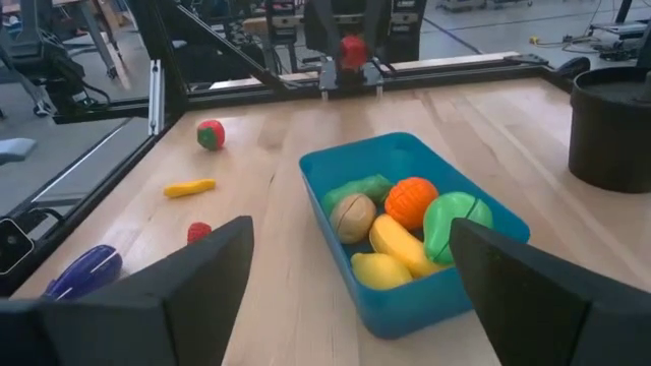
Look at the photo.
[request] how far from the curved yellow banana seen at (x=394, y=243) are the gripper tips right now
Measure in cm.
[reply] 18.0 centimetres
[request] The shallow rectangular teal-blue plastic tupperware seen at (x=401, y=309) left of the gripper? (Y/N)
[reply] N
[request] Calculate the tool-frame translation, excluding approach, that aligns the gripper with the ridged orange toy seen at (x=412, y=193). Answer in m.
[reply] 0.071 metres to the right; 0.063 metres down
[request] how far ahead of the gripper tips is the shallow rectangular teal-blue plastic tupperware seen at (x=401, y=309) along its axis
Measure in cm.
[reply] 7.9 centimetres
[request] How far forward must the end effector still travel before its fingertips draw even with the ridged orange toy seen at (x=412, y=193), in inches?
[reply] 7.5 inches
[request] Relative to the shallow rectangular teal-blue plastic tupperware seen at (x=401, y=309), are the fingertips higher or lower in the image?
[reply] higher
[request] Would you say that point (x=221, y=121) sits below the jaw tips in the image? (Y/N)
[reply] N
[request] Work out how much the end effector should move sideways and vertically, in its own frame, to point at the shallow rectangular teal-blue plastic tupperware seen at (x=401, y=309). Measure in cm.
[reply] 4.0 centimetres to the right; 10.0 centimetres down
